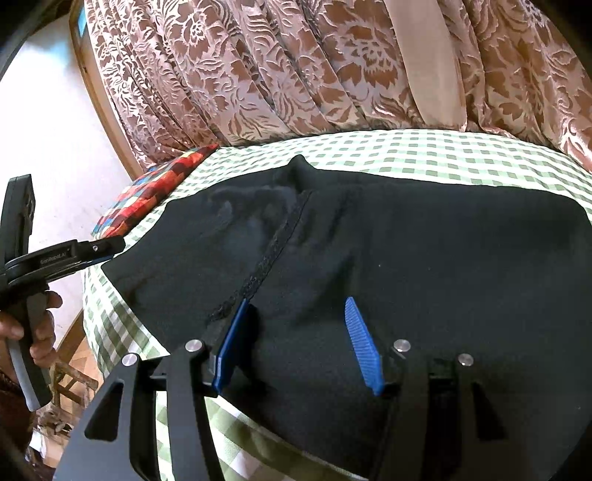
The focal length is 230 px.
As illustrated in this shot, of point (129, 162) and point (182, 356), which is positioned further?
point (129, 162)

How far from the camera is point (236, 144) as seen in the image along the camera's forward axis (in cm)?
61.0

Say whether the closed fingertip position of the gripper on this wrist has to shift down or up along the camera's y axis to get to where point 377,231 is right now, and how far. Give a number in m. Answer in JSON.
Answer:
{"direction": "up", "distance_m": 0.048}

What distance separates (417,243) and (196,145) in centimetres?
79.0

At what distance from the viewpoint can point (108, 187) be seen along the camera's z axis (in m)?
1.241

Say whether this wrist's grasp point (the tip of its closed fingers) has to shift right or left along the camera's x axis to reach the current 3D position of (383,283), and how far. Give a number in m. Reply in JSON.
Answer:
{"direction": "right", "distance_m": 0.050}

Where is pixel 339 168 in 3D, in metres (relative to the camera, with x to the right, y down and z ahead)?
(0.060, -0.109, 0.292)

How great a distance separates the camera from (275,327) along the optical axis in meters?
0.126

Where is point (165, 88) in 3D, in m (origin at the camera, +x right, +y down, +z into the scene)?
(-0.407, -0.498, 0.492)

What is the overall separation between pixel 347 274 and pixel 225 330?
8.0 cm

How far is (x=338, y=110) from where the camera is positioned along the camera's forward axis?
0.387m

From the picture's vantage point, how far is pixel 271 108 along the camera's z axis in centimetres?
44.8

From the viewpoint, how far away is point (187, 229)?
287 millimetres

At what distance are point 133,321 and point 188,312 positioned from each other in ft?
0.322

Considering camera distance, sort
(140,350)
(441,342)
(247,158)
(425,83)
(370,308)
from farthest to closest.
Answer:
(247,158) > (425,83) > (140,350) > (370,308) > (441,342)

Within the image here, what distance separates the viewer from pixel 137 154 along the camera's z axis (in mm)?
751

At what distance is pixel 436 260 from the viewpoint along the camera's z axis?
0.390 ft

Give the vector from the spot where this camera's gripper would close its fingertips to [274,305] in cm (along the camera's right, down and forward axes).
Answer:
(-1.4, -0.1, 0.8)

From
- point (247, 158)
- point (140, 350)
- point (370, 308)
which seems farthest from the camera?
point (247, 158)

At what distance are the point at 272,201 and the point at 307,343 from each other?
0.515 ft

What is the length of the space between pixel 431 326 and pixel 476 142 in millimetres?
325

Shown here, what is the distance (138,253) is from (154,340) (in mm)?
193

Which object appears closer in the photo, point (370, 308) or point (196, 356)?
point (196, 356)

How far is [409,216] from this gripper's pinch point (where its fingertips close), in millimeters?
98

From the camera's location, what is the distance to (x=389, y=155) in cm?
27.5

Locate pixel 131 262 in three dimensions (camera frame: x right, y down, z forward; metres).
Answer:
(-0.248, 0.022, 0.277)

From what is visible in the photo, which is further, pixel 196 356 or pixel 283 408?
pixel 283 408
